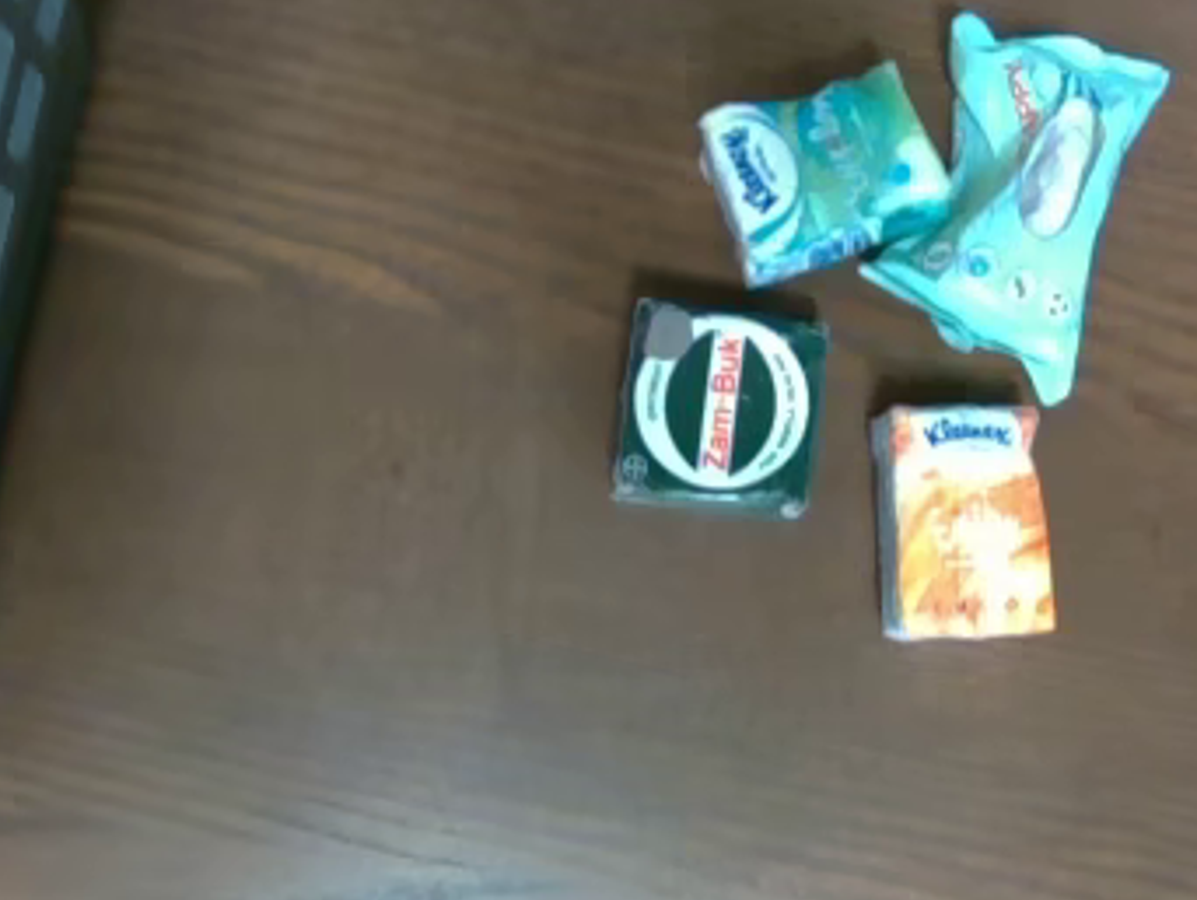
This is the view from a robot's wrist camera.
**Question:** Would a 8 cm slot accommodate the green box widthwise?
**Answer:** yep

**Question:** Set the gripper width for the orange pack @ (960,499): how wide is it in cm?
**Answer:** approx. 5.3 cm

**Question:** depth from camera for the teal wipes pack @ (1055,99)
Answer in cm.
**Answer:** approx. 36.4 cm

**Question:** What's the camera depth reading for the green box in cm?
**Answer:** approx. 36.2 cm

